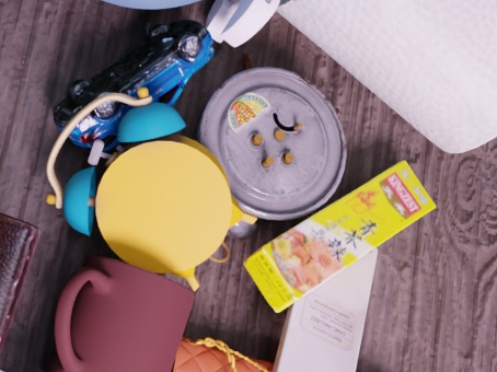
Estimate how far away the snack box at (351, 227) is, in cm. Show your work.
Endpoints: (257, 287), (419, 180)
Physical span ≈ 13.1 cm
Apparent span = √((419 − 257)² + (287 − 180)²) = 194 px
Focal length ≈ 1000 px
Distance from the camera = focal length × physical span / apparent span = 1000 × 13.1 / 194 = 67.5 cm
